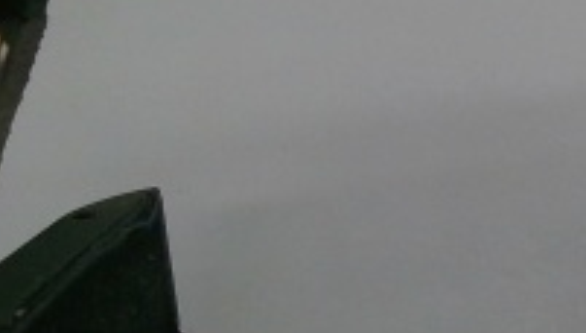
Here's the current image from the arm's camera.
(1) What distance separates point (231, 203) from the camera? Answer in m.
Solution: 0.170 m
(2) Point (546, 100) or point (348, 42): which one is farther away from the camera?
Solution: point (348, 42)
(3) Please tell me the depth of point (258, 115) as seen from the camera. Answer in m.
Solution: 0.185 m
